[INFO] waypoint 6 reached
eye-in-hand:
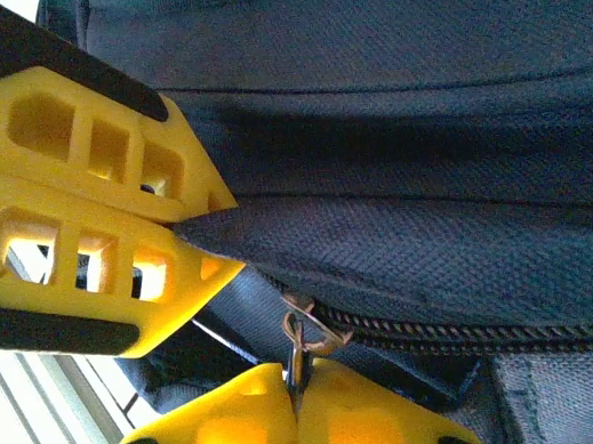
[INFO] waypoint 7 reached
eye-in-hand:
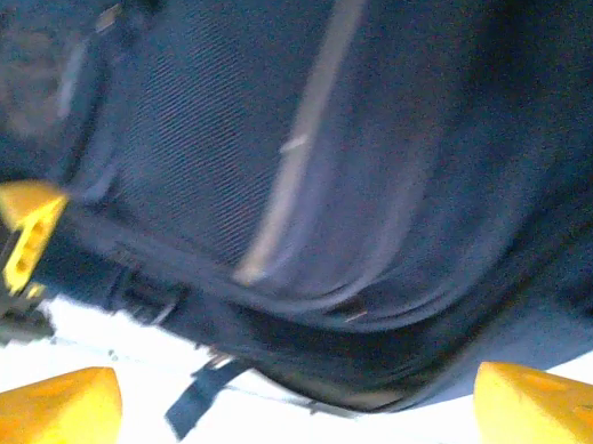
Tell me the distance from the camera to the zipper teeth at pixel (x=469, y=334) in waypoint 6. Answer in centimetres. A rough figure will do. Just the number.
7
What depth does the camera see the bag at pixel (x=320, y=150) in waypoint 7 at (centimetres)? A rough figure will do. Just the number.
18
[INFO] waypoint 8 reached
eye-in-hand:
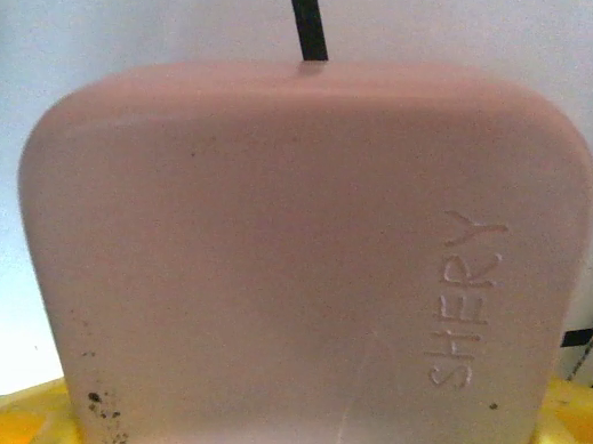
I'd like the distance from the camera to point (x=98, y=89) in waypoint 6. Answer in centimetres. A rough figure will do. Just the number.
8
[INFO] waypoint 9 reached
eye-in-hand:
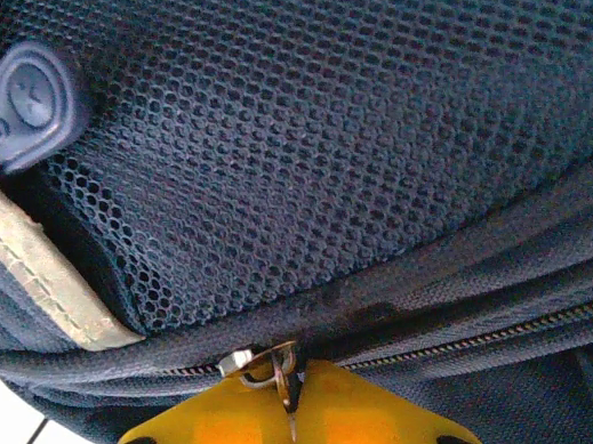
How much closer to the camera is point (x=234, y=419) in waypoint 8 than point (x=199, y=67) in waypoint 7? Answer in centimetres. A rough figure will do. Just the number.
15
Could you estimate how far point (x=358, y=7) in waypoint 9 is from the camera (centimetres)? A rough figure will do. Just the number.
7
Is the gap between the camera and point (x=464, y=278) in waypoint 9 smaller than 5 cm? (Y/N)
N.
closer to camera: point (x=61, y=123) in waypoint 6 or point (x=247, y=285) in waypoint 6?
point (x=61, y=123) in waypoint 6
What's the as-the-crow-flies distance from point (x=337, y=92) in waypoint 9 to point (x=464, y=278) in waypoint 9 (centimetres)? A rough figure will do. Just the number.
4
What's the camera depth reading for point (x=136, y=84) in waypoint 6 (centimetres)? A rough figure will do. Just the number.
9
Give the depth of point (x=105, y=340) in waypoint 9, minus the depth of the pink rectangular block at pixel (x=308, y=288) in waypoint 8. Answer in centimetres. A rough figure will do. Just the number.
3
